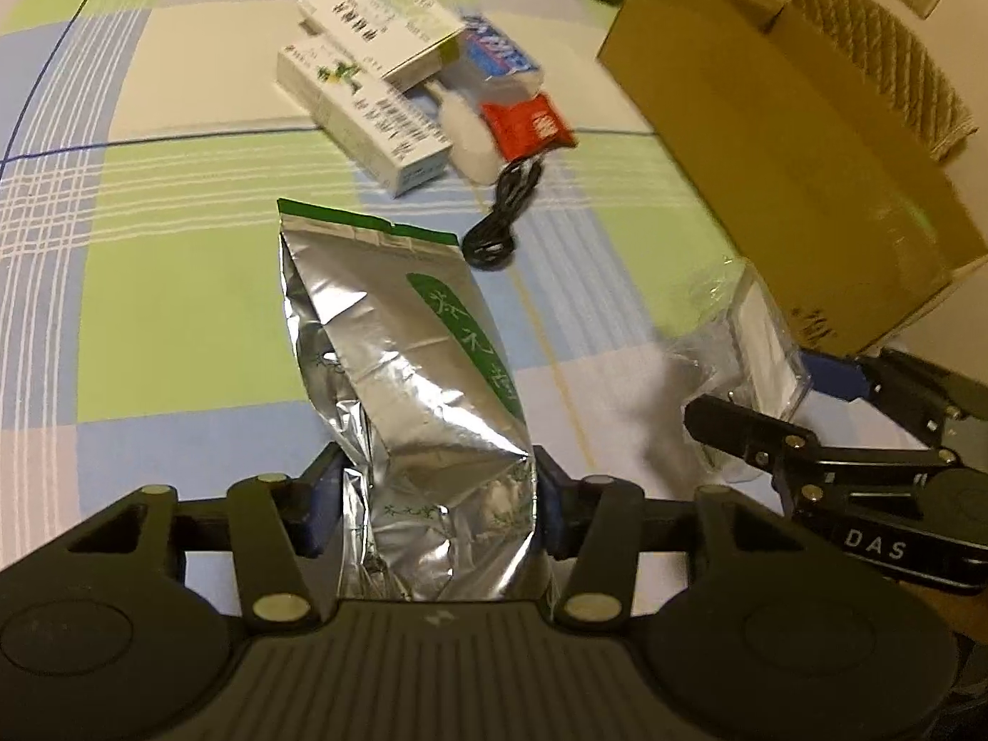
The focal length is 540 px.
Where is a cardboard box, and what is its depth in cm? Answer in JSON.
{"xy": [858, 234], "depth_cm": 23.6}
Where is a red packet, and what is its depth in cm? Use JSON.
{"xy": [525, 128], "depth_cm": 31.9}
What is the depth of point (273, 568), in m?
0.068
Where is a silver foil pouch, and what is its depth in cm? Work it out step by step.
Location: (398, 351)
Edges: (321, 414), (510, 377)
Apparent size = √((510 − 321)² + (414 − 377)²) = 193 px
Actual size ≈ 5.1 cm
Depth = focal length × actual size / apparent size = 540 × 5.1 / 193 = 14.3 cm
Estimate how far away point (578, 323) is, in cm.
26.5
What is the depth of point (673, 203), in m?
0.343
